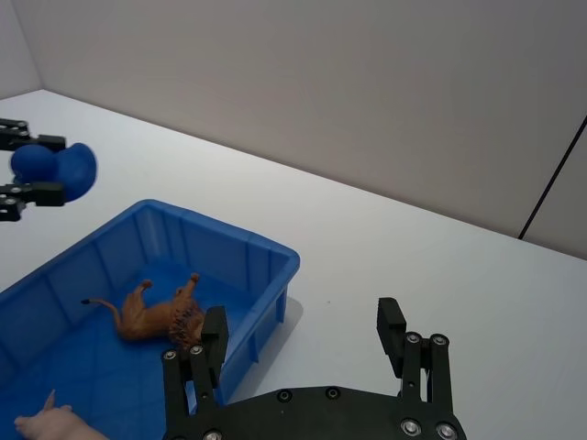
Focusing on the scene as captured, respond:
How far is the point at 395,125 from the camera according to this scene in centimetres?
47.4

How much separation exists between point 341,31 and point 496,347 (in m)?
0.392

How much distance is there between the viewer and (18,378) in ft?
0.917

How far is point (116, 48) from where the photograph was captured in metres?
0.641

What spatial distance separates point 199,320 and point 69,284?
0.115 metres

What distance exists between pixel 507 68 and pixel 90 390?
49.8cm

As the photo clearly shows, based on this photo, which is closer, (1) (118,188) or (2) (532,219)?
(2) (532,219)

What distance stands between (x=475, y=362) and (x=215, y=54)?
0.525m

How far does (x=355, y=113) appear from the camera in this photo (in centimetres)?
49.3

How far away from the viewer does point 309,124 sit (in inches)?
21.08

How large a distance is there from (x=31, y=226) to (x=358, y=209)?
41.2cm

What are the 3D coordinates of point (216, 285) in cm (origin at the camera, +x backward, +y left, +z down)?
(-36.6, 7.6, 6.6)

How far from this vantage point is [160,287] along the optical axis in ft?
1.181

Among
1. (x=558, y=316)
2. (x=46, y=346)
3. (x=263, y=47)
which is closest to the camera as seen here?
(x=46, y=346)

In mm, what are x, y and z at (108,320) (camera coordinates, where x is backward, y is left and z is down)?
(-325, 166, 91)

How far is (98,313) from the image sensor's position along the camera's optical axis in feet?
1.083

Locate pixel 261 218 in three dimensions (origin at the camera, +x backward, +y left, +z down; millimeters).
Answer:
(-468, 39, -2)

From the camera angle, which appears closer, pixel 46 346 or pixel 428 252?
pixel 46 346

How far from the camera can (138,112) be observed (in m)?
0.700

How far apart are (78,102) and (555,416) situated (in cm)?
90.8

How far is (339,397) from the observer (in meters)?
0.110

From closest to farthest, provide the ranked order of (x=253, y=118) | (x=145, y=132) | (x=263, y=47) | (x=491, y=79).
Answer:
(x=491, y=79)
(x=263, y=47)
(x=253, y=118)
(x=145, y=132)
